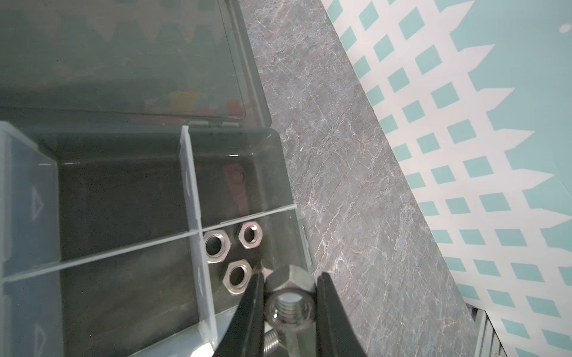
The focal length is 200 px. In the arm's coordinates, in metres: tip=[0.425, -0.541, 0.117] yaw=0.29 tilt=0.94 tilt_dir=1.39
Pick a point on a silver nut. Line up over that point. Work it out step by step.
Silver nut: at (239, 267)
Going straight down, the gripper lands at: (288, 287)
Error right in the image ≈ 0.007 m, after correcting for the viewing angle (in raw pixels, the point is left of the landing spot)
Error up in the image ≈ 0.002 m
Image right, in the arm's axes = (cos(yaw), sin(yaw)) = (cos(0.29), sin(0.29)) = (0.958, 0.286)
Image up, in the arm's axes = (-sin(yaw), cos(yaw)) = (-0.286, 0.958)
Move = error right · image right + error up · image up = 0.007 · (0.958, 0.286) + 0.002 · (-0.286, 0.958) = (0.006, 0.004) m
Target = tip + move = (0.425, -0.541) + (0.006, 0.004) = (0.431, -0.537) m
Length of the move = √(0.006² + 0.004²) = 0.007 m
Lined up before the move (within 0.02 m)? 0.007 < 0.02, so yes
